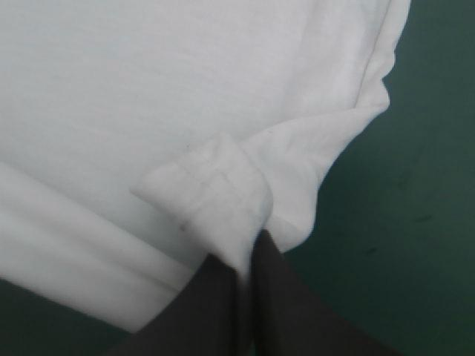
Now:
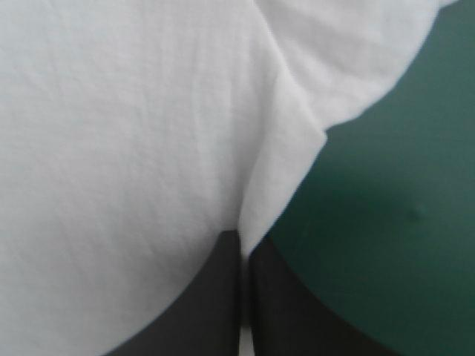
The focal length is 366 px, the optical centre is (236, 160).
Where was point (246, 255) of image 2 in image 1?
on the gripper
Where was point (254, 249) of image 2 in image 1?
on the gripper
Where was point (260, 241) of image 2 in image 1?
on the gripper
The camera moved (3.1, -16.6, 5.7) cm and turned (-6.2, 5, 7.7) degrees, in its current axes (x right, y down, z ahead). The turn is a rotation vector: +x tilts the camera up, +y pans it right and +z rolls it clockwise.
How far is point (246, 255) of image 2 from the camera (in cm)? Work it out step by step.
Match in image 1: it moves with the camera, so can't triangulate
Depth by eye ≈ 10.7 cm
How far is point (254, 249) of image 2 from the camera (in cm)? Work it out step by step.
Match in image 1: it moves with the camera, so can't triangulate
Depth by eye ≈ 10.3 cm
